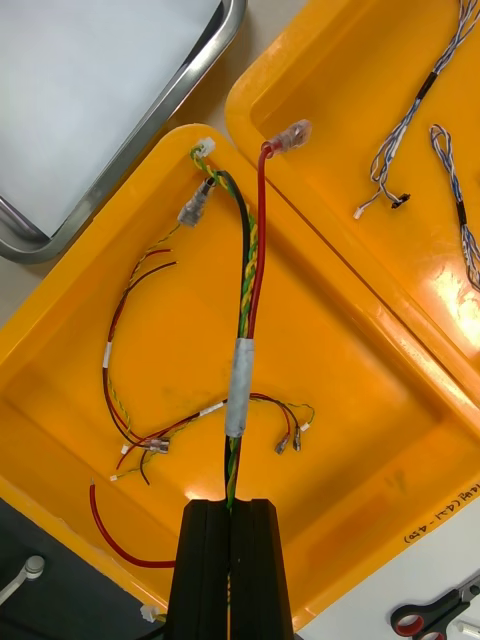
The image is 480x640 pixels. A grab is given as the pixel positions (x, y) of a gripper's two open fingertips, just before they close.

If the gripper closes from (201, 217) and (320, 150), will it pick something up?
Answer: No

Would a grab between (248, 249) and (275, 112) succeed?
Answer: Yes

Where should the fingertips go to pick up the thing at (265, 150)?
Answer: [[226, 256], [301, 102]]

